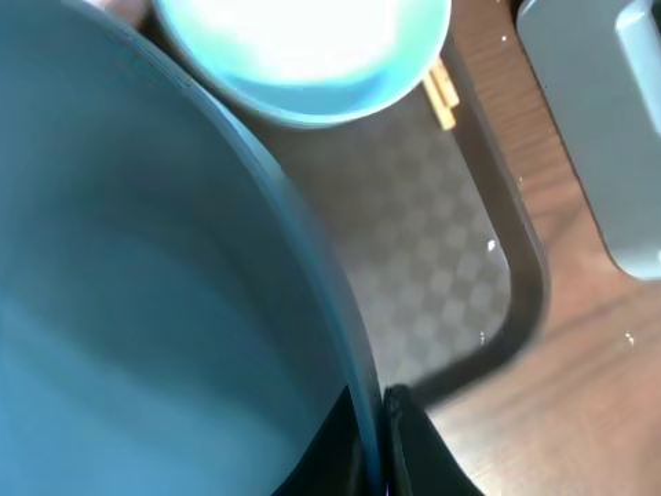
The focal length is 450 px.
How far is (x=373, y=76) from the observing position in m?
0.221

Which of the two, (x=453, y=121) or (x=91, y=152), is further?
(x=453, y=121)

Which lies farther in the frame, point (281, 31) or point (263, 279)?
point (281, 31)

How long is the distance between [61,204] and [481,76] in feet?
0.687

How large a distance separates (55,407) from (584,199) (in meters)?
0.263

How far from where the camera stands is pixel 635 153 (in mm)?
204

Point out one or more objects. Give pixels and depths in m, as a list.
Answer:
- large dark-blue dish (92, 276): 0.137 m

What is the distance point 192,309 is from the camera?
12.9cm

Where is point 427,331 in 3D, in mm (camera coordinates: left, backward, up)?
(-50, -227, -43)

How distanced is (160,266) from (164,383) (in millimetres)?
36

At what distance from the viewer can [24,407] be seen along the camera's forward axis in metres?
0.149

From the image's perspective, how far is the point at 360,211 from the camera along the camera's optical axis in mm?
227

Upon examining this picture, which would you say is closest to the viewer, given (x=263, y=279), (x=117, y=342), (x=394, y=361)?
(x=263, y=279)

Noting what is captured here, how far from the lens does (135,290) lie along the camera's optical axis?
133 millimetres

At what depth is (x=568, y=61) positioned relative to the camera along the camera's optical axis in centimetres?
22.1

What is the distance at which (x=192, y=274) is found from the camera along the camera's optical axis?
0.415 feet

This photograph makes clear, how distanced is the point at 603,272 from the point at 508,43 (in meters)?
0.141

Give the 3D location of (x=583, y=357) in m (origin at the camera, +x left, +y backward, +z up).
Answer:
(-0.142, -0.238, -0.062)
